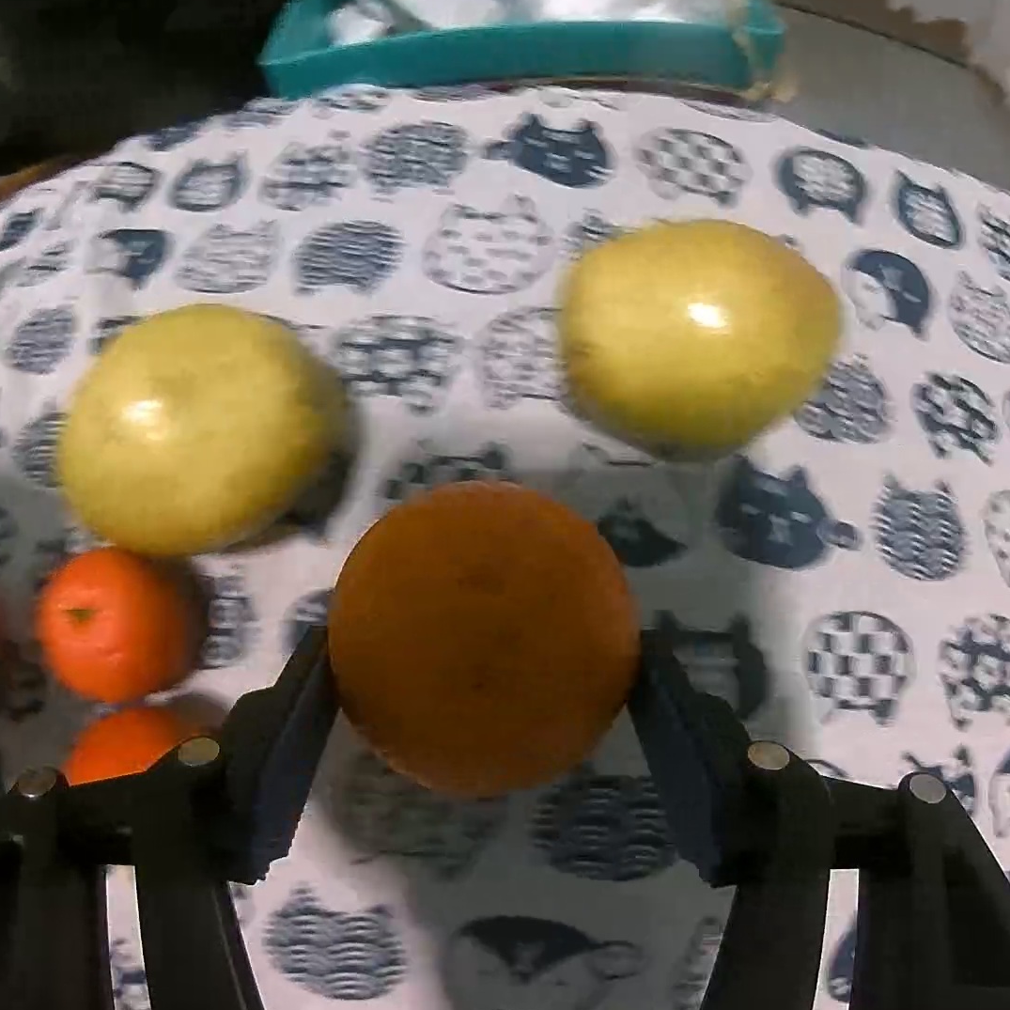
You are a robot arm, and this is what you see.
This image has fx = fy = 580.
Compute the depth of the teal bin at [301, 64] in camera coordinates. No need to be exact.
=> Estimated at 29 centimeters.
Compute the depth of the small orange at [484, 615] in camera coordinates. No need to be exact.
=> Estimated at 9 centimeters.
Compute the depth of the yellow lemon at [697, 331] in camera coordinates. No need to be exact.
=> Estimated at 12 centimeters.
